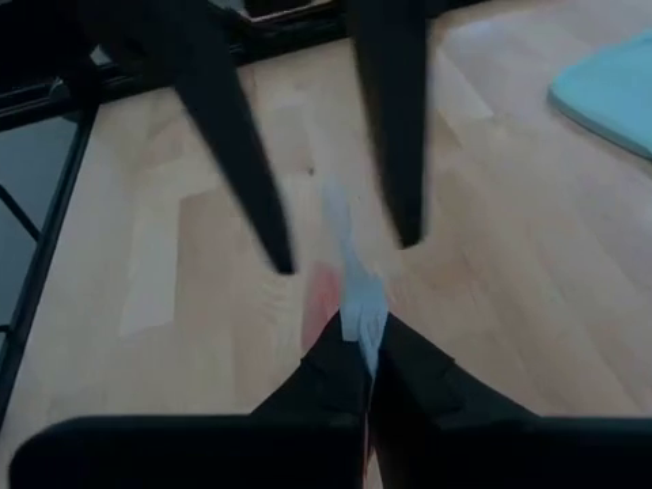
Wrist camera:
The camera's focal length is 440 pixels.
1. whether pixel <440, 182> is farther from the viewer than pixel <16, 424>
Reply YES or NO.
YES
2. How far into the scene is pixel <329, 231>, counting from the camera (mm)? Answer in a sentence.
The distance from the camera to pixel <329, 231> comes out to 349 millimetres.
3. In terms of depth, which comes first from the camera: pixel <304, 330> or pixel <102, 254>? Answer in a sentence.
Checking pixel <304, 330> against pixel <102, 254>, the one with less depth is pixel <304, 330>.
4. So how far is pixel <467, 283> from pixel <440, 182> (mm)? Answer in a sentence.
The actual distance between pixel <467, 283> and pixel <440, 182> is close to 102 millimetres.
